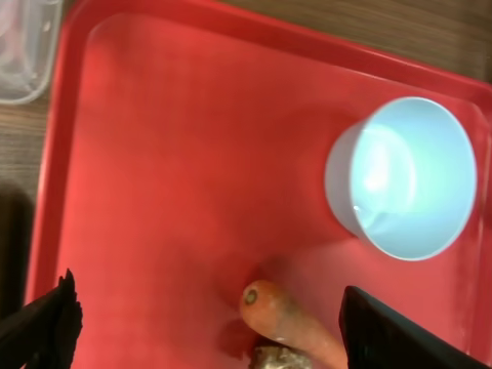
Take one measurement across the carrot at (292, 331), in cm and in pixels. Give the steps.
Physical size ~ 2.8 cm
Edge pixels: (283, 343), (308, 313)
Size in pixels = sqrt((308 - 283)**2 + (343 - 313)**2) = 39 px
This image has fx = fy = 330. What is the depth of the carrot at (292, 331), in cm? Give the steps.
Depth = focal length * physical size / size in pixels = 330 * 2.8 / 39 = 23.7 cm
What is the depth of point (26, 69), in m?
0.207
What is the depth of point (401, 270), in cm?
30.1
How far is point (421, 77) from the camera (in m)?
0.296
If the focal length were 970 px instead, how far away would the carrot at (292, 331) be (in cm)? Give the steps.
Depth = focal length * physical size / size in pixels = 970 * 2.8 / 39 = 69.6 cm
